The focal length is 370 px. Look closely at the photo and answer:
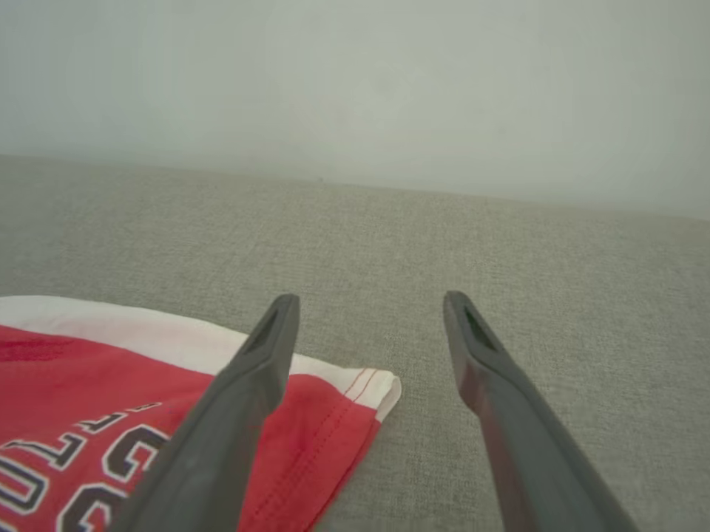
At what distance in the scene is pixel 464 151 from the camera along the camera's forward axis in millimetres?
413

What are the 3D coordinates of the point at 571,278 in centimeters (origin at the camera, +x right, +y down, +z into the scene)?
(13.2, 0.7, 21.0)

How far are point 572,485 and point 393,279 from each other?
6.61 inches

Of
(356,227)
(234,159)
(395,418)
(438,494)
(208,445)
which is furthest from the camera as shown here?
(234,159)

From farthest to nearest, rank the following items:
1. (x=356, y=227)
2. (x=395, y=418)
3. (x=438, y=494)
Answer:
(x=356, y=227) → (x=395, y=418) → (x=438, y=494)

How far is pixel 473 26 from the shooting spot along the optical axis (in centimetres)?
33.7

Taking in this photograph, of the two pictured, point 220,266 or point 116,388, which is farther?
point 220,266

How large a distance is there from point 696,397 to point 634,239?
0.411 ft

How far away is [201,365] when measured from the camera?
0.556 feet

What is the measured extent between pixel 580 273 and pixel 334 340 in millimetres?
156

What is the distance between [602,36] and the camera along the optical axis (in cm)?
31.4

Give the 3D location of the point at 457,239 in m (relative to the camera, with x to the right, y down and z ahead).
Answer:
(0.071, -0.019, 0.246)

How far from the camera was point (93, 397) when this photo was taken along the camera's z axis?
0.505 ft

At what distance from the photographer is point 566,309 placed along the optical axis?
0.629 feet

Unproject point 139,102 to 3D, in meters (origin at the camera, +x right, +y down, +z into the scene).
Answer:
(-0.260, -0.198, 0.470)

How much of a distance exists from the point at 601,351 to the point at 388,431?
0.12 m

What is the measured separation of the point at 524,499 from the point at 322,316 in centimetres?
15.2

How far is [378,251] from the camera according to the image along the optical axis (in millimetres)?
240

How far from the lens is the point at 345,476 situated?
0.13m

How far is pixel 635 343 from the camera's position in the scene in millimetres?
173

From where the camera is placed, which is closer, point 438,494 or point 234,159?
point 438,494

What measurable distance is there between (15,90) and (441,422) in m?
0.66
